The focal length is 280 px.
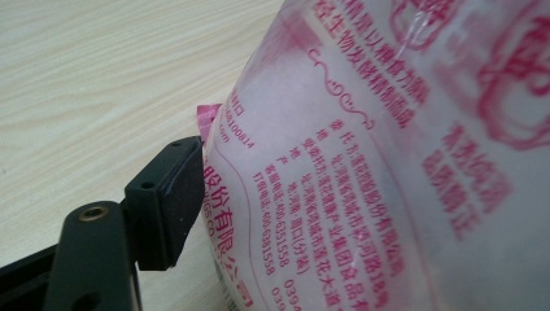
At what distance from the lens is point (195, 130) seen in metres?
0.17

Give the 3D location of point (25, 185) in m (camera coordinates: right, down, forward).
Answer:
(-0.132, 0.016, 0.148)

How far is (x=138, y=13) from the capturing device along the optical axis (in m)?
0.25

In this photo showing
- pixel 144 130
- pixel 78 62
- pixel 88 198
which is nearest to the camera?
pixel 88 198

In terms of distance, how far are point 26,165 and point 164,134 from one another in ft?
0.24

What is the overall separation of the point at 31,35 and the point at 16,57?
0.094ft

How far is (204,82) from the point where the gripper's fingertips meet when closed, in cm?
12.3

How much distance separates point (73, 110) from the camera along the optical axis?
0.18m

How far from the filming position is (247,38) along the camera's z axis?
23.7cm

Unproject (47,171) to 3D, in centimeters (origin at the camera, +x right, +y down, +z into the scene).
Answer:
(-12.5, 0.9, 15.3)

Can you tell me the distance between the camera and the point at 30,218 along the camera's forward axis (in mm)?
138

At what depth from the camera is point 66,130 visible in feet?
0.56

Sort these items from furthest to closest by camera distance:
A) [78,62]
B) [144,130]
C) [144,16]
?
1. [144,16]
2. [78,62]
3. [144,130]

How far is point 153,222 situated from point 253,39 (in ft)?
0.67

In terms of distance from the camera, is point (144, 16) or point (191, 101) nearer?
point (191, 101)

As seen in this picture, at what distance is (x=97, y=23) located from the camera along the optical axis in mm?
238

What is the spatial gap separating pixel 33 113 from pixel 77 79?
0.118 ft

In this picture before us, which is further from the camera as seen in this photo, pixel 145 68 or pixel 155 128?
pixel 145 68

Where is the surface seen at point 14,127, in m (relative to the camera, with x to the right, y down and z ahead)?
(-0.158, -0.017, 0.169)

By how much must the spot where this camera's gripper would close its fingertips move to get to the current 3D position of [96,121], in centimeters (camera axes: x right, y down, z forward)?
(-12.2, -2.9, 6.2)

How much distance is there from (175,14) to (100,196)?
0.598 feet

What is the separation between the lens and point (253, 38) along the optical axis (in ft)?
0.78

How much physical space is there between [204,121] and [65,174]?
81 mm

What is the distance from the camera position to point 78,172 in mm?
154

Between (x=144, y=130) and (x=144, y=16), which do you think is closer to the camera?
(x=144, y=130)
